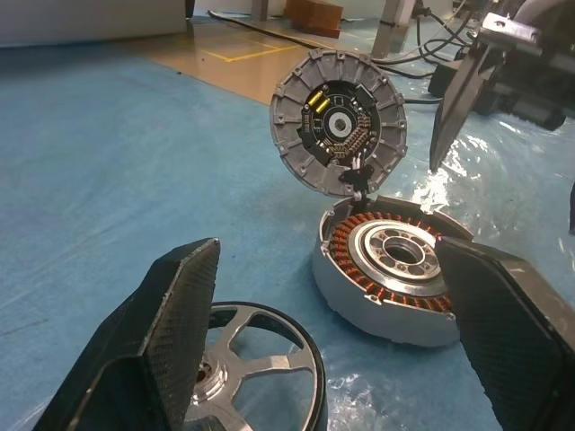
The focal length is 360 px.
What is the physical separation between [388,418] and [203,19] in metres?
0.872

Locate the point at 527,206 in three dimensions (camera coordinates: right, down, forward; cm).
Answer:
(21.8, -1.1, 31.6)

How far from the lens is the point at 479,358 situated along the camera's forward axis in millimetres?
82

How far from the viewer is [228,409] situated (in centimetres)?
11.0

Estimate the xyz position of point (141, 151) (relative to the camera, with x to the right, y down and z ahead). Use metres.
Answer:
(-0.122, -0.056, 0.291)

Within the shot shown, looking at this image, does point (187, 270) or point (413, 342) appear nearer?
point (187, 270)

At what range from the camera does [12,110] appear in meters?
0.313

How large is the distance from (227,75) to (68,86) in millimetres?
199

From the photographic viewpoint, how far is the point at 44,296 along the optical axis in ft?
0.551

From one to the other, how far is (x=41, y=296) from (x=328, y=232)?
150 millimetres

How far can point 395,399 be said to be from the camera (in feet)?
0.497

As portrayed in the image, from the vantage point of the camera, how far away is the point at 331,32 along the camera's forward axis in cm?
84.9

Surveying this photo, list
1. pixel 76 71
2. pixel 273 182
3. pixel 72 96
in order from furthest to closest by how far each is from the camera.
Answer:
1. pixel 76 71
2. pixel 72 96
3. pixel 273 182

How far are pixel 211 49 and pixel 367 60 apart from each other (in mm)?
444

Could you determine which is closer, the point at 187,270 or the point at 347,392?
the point at 187,270

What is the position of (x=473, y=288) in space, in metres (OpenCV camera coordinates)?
(0.045, 0.017, 0.084)

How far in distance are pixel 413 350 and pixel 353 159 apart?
119 mm

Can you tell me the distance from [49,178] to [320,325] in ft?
0.694

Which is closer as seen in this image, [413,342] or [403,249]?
[413,342]

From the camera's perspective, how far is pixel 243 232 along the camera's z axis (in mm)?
228

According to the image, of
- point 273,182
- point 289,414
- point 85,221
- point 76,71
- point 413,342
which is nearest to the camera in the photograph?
point 289,414

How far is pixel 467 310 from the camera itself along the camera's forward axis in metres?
0.087

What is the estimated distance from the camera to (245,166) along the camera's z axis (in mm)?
298
